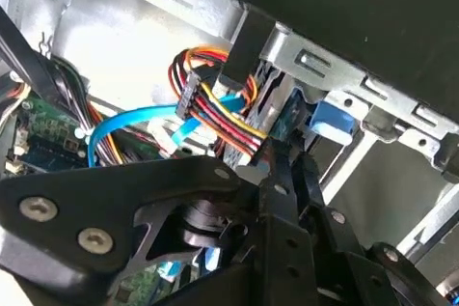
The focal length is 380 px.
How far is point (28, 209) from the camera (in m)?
0.069
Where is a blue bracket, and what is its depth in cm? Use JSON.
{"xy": [333, 119], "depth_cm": 14.8}
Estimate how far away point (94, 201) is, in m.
0.079
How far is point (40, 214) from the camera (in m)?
0.070
